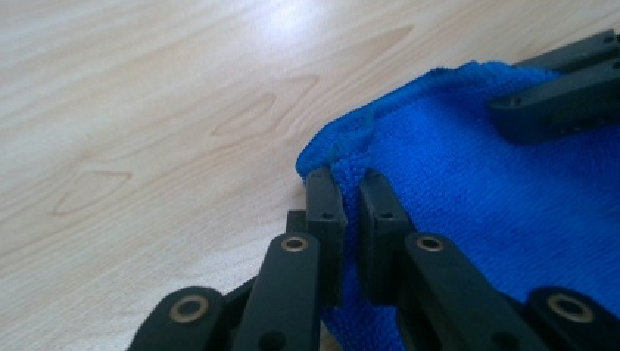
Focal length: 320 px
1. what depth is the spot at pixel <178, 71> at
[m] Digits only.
0.163
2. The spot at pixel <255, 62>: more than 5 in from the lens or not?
Yes
